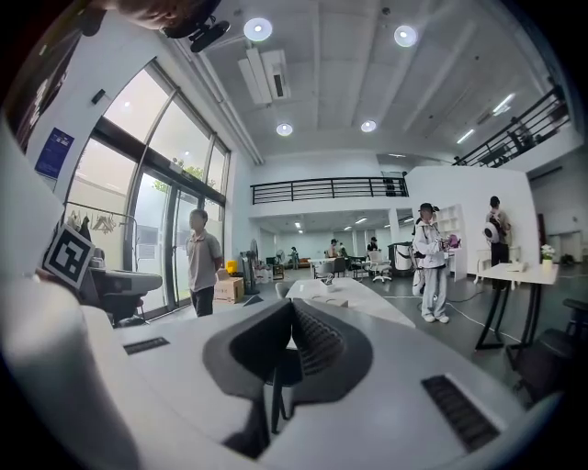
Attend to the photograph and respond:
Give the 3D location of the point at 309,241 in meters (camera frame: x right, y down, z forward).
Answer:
(0.652, 0.431, 6.772)

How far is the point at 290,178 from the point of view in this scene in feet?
16.469

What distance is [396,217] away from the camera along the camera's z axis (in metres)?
4.271

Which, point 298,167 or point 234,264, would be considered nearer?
point 234,264

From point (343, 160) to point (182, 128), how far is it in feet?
16.959

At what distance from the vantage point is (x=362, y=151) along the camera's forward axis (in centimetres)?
476.1

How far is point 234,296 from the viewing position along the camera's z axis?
2544 mm

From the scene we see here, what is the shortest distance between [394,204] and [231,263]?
5588mm

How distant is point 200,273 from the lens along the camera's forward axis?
1232 mm

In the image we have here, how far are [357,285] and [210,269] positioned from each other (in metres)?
1.438

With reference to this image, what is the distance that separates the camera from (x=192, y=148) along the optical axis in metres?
2.563

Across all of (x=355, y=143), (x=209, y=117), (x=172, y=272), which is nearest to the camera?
(x=172, y=272)

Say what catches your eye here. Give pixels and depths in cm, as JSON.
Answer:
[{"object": "table", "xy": [347, 296], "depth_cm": 90.0}]

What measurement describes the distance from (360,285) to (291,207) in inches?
153.97

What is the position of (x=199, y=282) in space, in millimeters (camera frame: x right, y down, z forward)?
(-976, 501, 1213)

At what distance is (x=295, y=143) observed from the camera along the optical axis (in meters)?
5.073

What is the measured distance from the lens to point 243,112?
3.777m

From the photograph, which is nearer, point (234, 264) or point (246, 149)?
point (234, 264)
